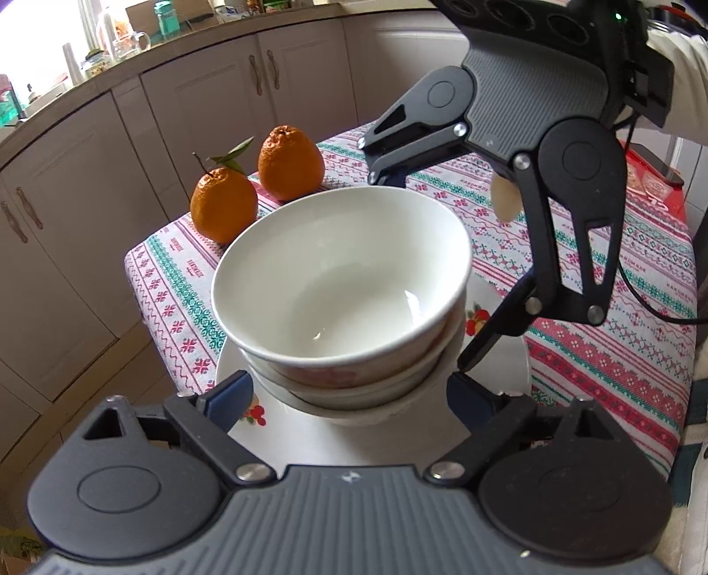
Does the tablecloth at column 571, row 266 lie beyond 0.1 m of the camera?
Yep
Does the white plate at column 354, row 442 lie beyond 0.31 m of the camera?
Nope
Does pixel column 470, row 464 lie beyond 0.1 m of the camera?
Nope
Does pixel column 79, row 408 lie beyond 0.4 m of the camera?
Yep
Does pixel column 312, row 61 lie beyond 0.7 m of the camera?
Yep
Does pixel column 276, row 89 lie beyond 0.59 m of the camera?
Yep
